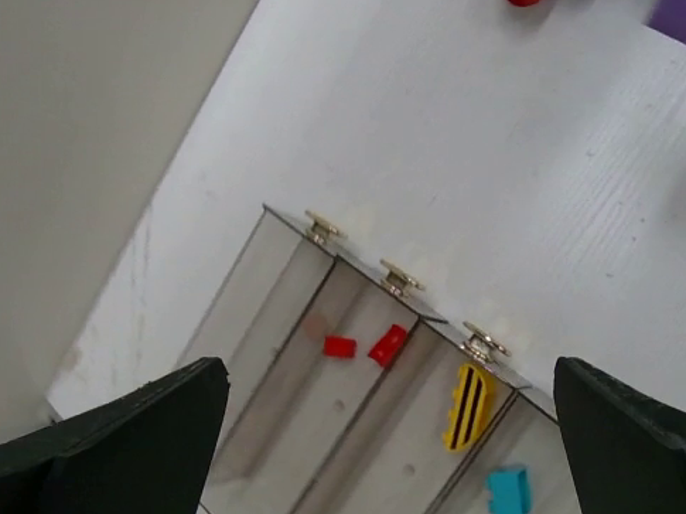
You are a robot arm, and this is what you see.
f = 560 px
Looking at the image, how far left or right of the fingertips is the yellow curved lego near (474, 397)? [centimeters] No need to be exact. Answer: Right 5 centimeters
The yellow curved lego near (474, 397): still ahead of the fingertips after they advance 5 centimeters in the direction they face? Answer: Yes
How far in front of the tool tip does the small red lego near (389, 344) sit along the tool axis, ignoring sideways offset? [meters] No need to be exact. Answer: Roughly 0.17 meters
